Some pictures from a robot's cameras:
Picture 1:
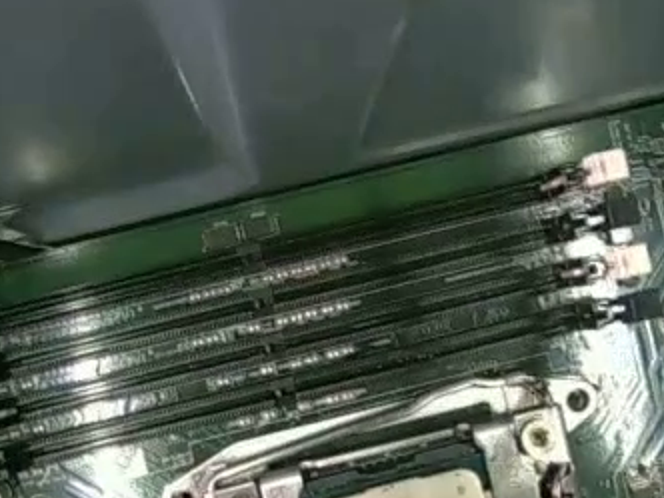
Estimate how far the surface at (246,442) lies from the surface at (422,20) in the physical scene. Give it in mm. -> Roughly 110 millimeters.
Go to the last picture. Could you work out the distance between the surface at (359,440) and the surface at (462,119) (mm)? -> Around 74 millimeters.
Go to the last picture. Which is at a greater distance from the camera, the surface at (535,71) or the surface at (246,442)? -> the surface at (246,442)
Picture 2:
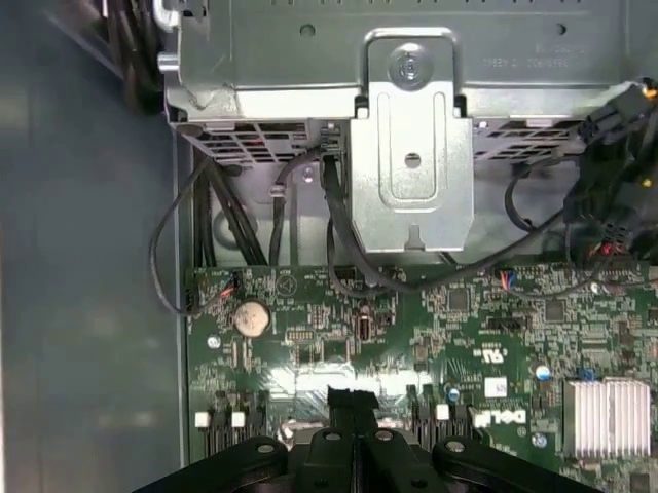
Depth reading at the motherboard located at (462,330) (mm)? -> 246 millimeters from the camera.
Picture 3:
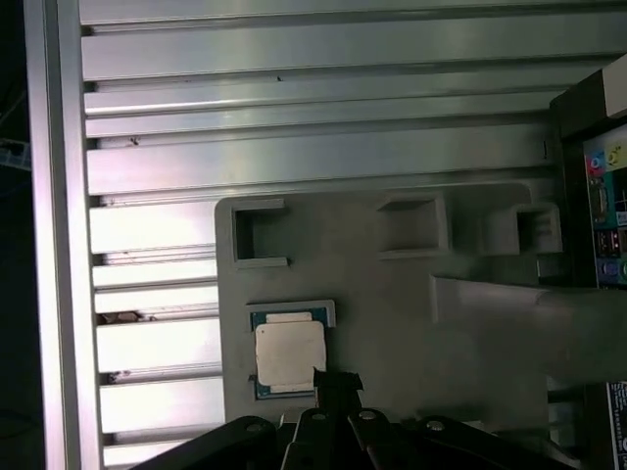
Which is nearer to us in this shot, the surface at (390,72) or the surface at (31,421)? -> The surface at (390,72) is closest.
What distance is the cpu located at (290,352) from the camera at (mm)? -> Around 241 millimeters.
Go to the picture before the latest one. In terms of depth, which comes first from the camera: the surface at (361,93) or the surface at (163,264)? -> The surface at (361,93), by the look of it.
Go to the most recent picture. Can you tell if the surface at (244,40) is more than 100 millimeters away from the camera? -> Yep
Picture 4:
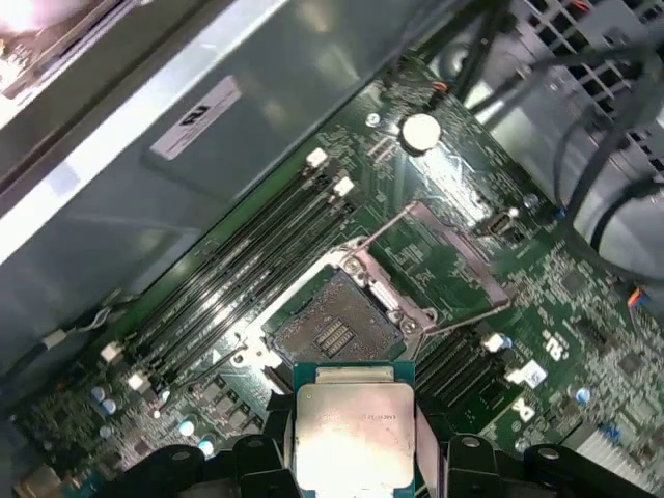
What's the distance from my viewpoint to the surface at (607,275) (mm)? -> The depth is 237 millimeters.
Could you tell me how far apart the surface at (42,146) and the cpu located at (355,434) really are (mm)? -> About 128 millimeters apart.
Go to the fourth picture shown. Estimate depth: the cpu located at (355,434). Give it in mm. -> Depth: 148 millimeters.
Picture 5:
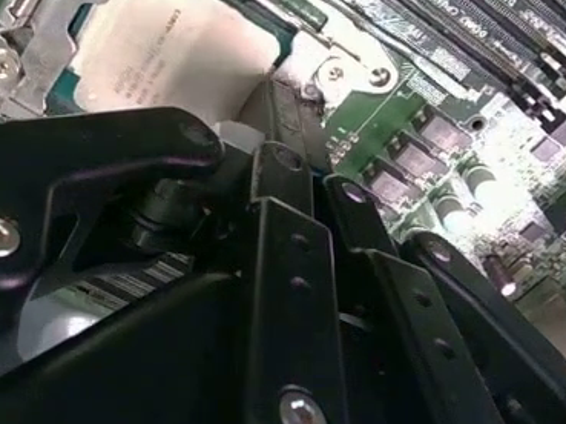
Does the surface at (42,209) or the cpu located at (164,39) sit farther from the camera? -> The cpu located at (164,39).
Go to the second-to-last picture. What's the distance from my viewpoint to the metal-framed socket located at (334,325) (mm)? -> It's roughly 230 millimeters from the lens.
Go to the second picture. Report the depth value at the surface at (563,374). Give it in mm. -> Around 247 millimeters.
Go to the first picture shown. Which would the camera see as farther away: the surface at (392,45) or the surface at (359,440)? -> Probably the surface at (359,440).
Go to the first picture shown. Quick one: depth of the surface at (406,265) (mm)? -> Close to 184 millimeters.
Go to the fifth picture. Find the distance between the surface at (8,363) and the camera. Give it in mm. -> Approximately 71 millimeters.
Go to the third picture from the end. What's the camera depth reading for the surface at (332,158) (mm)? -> The surface at (332,158) sits about 268 millimeters away.
